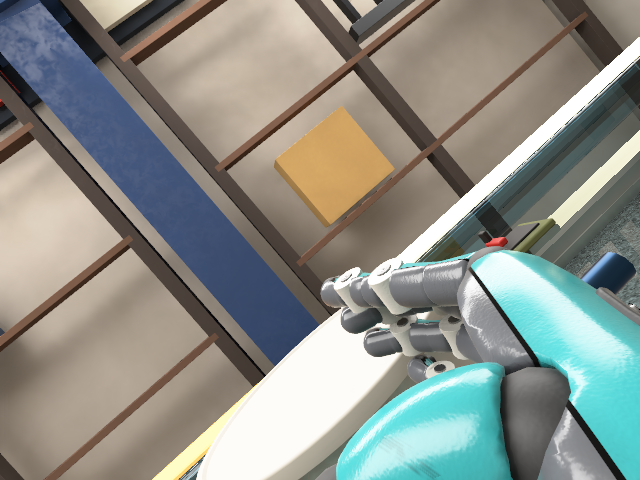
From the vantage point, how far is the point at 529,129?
2.425 metres

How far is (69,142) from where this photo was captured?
6.810 ft

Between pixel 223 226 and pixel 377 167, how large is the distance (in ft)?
2.457

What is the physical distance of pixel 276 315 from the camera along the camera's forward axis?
1.779m

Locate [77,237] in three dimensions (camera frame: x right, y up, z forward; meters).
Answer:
(-1.115, 0.012, 2.050)

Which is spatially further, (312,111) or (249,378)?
(312,111)

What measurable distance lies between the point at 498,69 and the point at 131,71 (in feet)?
6.102

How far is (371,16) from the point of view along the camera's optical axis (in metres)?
2.019

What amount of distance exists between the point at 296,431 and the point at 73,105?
1.890m

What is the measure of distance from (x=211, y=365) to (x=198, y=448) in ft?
4.979

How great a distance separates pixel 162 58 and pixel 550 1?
2.149 meters

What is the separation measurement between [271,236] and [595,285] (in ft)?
5.257

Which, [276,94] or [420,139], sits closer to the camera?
[420,139]

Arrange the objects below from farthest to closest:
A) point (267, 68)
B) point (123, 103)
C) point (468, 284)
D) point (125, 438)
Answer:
point (267, 68)
point (125, 438)
point (123, 103)
point (468, 284)

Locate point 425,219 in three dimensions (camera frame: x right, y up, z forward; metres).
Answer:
(0.544, 0.106, 2.300)

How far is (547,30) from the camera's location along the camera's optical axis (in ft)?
8.158

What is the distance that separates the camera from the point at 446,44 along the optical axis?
2391 mm

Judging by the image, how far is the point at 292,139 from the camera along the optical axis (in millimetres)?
2230

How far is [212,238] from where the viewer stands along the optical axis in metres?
1.765

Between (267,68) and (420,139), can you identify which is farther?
(267,68)

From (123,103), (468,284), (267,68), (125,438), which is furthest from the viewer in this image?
(267,68)

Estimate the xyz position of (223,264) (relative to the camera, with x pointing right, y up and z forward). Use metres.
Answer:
(-0.382, -0.097, 1.764)

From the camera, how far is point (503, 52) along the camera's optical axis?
2437mm
